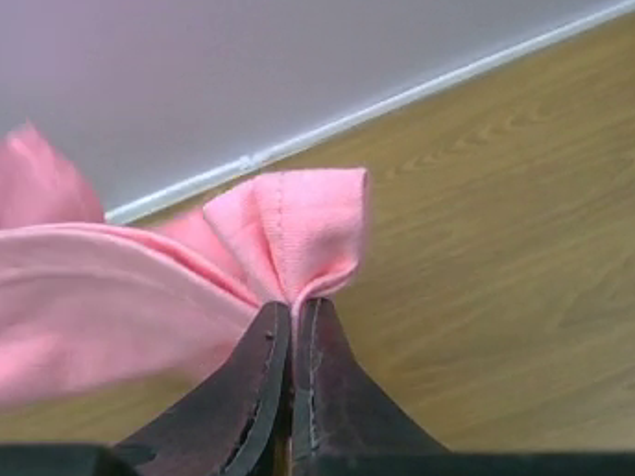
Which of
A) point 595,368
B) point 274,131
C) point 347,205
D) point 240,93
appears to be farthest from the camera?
point 274,131

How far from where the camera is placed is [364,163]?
2.210 feet

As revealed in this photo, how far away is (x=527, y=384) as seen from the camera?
53.3 cm

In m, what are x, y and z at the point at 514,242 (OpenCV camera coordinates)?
(0.158, 0.004, 0.584)

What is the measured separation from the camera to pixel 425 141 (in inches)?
25.95

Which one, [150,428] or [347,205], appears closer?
[150,428]

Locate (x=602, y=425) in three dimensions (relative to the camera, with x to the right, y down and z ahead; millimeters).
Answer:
(197, 129, 501)

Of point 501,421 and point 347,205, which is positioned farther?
point 501,421

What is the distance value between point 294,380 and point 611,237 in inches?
20.04

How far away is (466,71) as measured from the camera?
0.67m

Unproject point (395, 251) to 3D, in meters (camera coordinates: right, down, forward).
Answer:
(0.067, 0.012, 0.621)

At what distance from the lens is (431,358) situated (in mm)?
569

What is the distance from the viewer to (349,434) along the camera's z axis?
81 mm

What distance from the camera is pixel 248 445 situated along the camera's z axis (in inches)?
3.04

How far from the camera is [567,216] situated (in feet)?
1.89

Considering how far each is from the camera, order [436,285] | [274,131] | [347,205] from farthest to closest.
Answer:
[274,131], [436,285], [347,205]

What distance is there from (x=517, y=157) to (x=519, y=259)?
0.10m

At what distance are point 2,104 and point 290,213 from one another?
0.52m

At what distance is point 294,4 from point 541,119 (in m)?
0.23

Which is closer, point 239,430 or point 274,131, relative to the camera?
point 239,430

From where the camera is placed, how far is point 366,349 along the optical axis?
23.31 inches

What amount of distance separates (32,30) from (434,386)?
1.319 ft

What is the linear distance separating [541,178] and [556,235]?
0.177 feet
